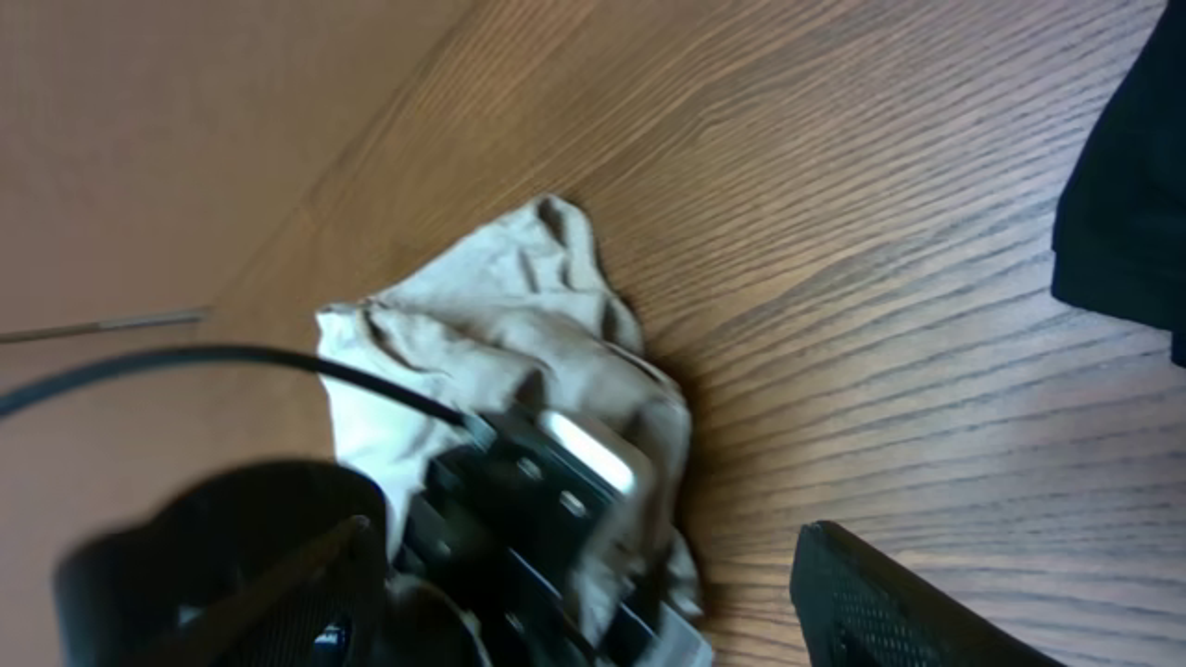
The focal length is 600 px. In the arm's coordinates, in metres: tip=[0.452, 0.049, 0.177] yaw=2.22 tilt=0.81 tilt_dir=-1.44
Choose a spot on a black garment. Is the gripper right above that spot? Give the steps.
Black garment: at (1122, 204)
Going straight down, the gripper lands at: (912, 402)
Gap right in the image ~ 0.059 m
Gap up in the image ~ 0.068 m
Image right, in the arm's axes = (cos(yaw), sin(yaw)) = (cos(2.22), sin(2.22)) = (-0.605, 0.797)
Image up, in the arm's axes = (-sin(yaw), cos(yaw)) = (-0.797, -0.605)
Move = gap right * image right + gap up * image up = 0.059 * (-0.605, 0.797) + 0.068 * (-0.797, -0.605) = (-0.090, 0.006) m
Goal = tip + move = (0.452, 0.049) + (-0.090, 0.006) = (0.362, 0.055) m
Length of the move = sqrt((-0.090)**2 + 0.006**2) = 0.090 m
Lined up (within 0.02 m)? 0.090 >= 0.02, so no
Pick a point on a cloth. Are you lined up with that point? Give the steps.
Cloth: at (542, 358)
Going straight down, the gripper lands at: (912, 402)
Gap right in the image ~ -0.156 m
Gap up in the image ~ 0.009 m
Image right, in the arm's axes = (cos(yaw), sin(yaw)) = (cos(2.22), sin(2.22)) = (-0.605, 0.797)
Image up, in the arm's axes = (-sin(yaw), cos(yaw)) = (-0.797, -0.605)
Move = gap right * image right + gap up * image up = -0.156 * (-0.605, 0.797) + 0.009 * (-0.797, -0.605) = (0.087, -0.130) m
Goal = tip + move = (0.452, 0.049) + (0.087, -0.130) = (0.539, -0.081) m
Length of the move = sqrt(0.087**2 + (-0.130)**2) = 0.156 m
Lined up (within 0.02 m)? 0.156 >= 0.02, so no
